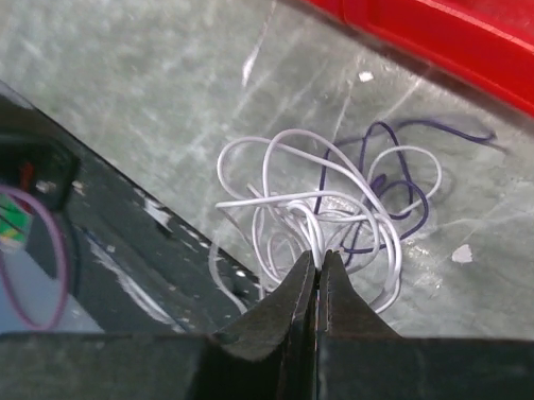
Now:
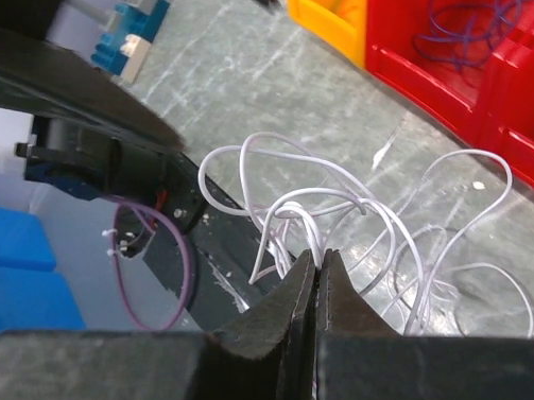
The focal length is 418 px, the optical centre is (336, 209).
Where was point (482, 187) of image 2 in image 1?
[370, 77]
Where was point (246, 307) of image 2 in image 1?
[132, 284]
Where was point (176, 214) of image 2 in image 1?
[42, 188]
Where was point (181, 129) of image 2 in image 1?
[41, 89]
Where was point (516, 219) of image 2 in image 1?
[415, 110]
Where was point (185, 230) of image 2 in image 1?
[56, 206]
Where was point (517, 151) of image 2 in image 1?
[389, 5]
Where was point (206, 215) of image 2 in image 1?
[77, 184]
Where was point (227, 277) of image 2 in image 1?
[110, 252]
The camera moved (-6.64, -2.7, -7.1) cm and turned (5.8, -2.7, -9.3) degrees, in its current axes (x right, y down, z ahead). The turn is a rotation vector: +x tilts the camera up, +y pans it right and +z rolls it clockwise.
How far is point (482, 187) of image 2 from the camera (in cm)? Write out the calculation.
Same point in image 1: (370, 77)
Lens distortion: small
Corrected for the turn = (370, 77) rotated by (-5.8, 2.7, 9.3) degrees = (406, 130)
Shift in x = 406 - 482 = -76 px
Pixels from centre = 406 - 336 = 70 px
Depth = (focal length * move right - pixels from centre * move ahead) / shift = (418 * (-6.64) - 70 * (-7.1)) / (-76) = (-2775.52 - (-497)) / (-76) = -2278.52 / (-76) = 30.0 cm
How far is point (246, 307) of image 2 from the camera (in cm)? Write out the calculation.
Same point in image 1: (132, 284)
Lens distortion: small
Corrected for the turn = (132, 284) rotated by (-5.8, 2.7, 9.3) degrees = (139, 294)
Shift in x = 139 - 246 = -107 px
Pixels from centre = 139 - 336 = -197 px
Depth = (focal length * move right - pixels from centre * move ahead) / shift = (418 * (-6.64) - (-197) * (-7.1)) / (-107) = (-2775.52 - 1398.7) / (-107) = -4174.22 / (-107) = 39.0 cm
